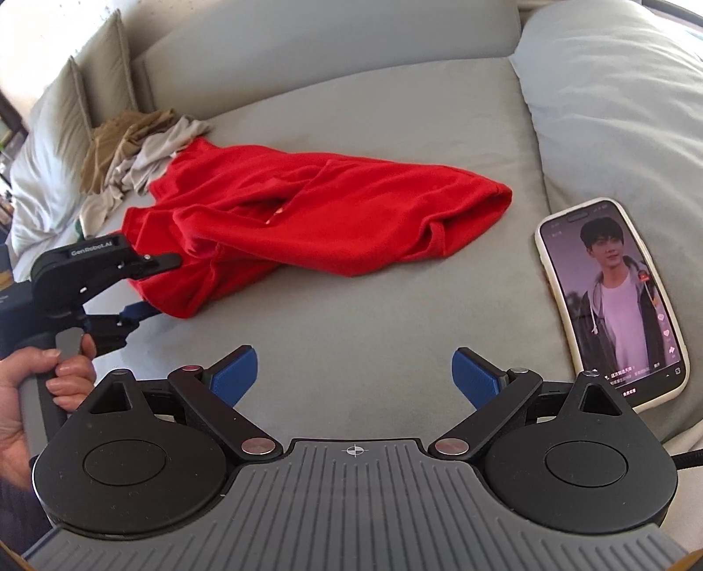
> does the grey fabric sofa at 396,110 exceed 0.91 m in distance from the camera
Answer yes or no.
No.
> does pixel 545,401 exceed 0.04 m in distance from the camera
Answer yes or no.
Yes.
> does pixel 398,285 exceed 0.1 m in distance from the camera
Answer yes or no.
Yes.
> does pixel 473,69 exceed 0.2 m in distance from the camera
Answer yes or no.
Yes.
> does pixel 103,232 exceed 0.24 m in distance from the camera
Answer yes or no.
Yes.
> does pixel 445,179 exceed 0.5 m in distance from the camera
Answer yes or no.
No.
